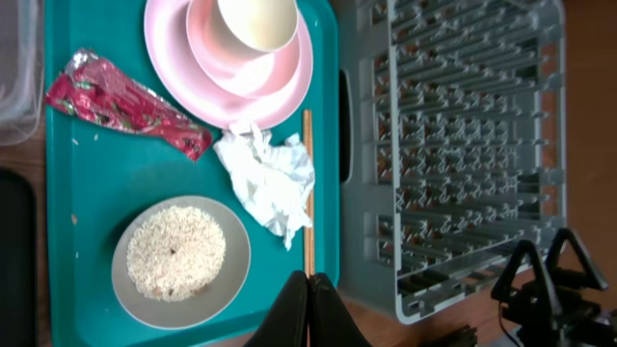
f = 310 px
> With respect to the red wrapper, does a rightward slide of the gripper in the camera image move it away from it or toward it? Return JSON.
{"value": "away from it"}
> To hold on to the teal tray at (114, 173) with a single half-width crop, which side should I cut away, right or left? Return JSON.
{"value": "right"}
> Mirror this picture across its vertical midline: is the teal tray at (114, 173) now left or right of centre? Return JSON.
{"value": "right"}
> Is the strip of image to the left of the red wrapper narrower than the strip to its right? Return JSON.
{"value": "yes"}
